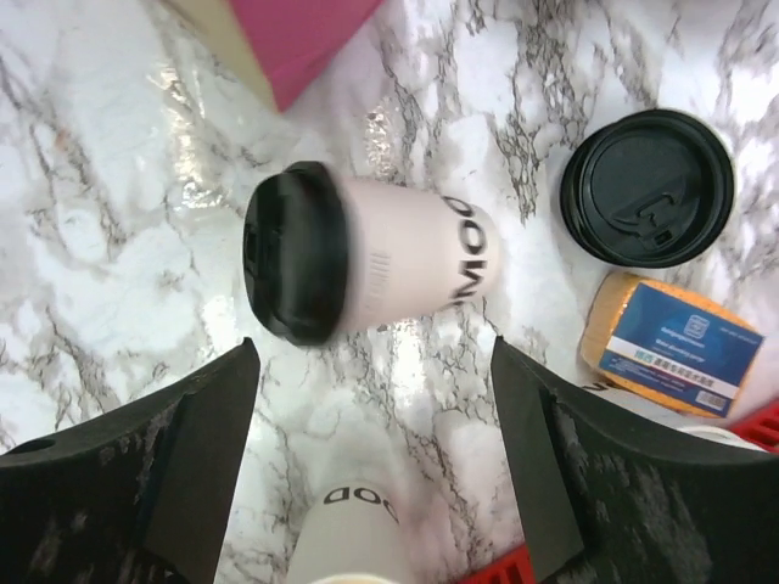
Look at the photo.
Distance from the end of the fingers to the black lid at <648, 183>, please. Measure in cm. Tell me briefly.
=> Looks like 23.2 centimetres.
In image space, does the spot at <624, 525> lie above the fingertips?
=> No.
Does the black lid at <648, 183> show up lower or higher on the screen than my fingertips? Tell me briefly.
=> The black lid at <648, 183> is higher in the photo.
